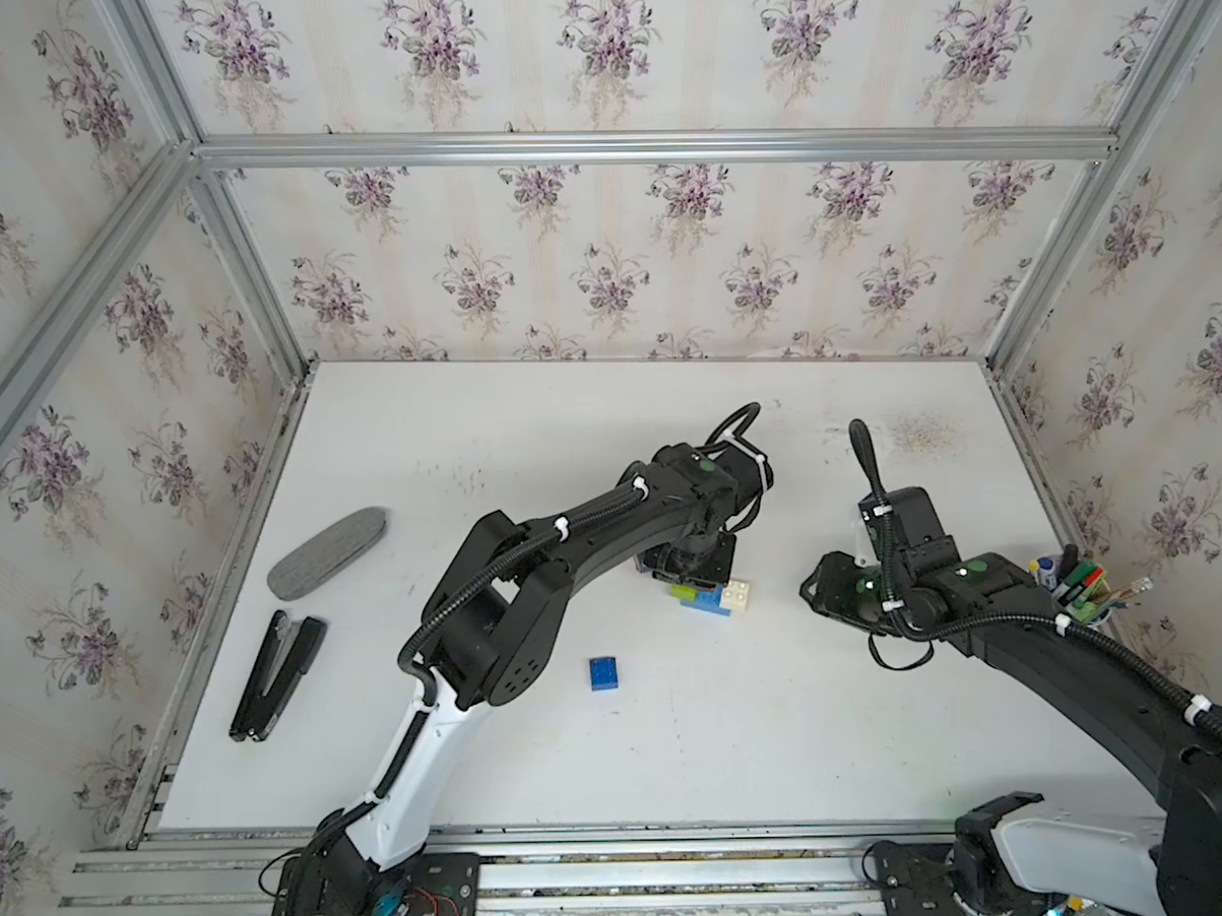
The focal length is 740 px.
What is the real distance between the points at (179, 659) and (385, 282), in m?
0.588
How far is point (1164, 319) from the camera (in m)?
0.923
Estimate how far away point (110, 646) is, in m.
0.826
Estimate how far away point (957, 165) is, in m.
1.016
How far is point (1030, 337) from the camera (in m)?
1.197
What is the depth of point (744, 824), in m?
0.796
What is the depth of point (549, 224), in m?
1.079
